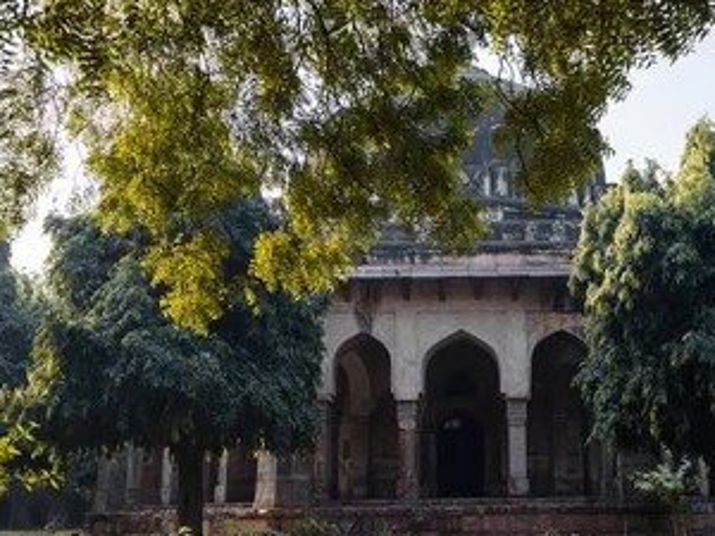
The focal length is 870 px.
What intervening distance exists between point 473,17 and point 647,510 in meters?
16.7

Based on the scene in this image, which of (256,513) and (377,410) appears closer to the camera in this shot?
(256,513)

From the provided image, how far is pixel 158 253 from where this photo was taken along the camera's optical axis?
6194mm

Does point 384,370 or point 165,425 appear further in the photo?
point 384,370

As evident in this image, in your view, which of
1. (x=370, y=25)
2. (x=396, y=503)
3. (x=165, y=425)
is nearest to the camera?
(x=370, y=25)

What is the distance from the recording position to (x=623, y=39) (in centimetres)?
404

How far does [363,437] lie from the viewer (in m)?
25.3

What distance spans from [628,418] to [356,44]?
36.8 ft

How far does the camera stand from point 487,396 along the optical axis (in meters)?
25.6

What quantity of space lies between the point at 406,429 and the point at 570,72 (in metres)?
16.6

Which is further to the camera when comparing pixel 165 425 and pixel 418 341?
pixel 418 341

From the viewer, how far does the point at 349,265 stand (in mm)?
6387

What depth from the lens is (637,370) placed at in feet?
47.0

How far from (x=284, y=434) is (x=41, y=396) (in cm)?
392

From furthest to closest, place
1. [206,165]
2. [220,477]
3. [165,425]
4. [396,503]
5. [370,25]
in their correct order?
[220,477]
[396,503]
[165,425]
[206,165]
[370,25]

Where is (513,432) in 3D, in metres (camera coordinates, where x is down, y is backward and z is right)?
(3.84, -20.08, 3.65)

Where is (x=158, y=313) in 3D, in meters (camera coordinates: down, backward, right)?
(0.73, -14.58, -3.16)

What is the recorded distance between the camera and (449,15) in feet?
14.1

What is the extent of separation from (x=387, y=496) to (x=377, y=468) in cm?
85

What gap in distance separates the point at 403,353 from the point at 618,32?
57.0 feet

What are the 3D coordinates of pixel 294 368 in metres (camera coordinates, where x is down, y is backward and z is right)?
(1.78, -15.74, -1.09)

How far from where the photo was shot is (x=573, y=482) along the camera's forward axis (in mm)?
24247

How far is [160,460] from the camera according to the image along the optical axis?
25829 mm
